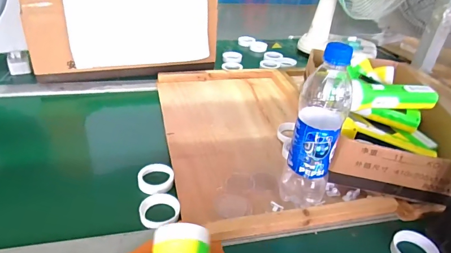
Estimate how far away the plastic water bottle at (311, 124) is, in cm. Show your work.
Edges: (343, 43), (294, 205)
Physical size ≈ 22.1 cm
Apparent size = √((343 − 294)² + (205 − 43)²) = 169 px
Focal length ≈ 340 px
Distance from the camera = focal length × physical size ÷ apparent size = 340 × 22.1 ÷ 169 = 44.5 cm
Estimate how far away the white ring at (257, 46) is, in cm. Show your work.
Edges: (249, 45), (267, 48)
Physical size ≈ 5.6 cm
Apparent size = √((267 − 249)² + (48 − 45)²) = 18 px
Distance from the camera = focal length × physical size ÷ apparent size = 340 × 5.6 ÷ 18 = 105.8 cm
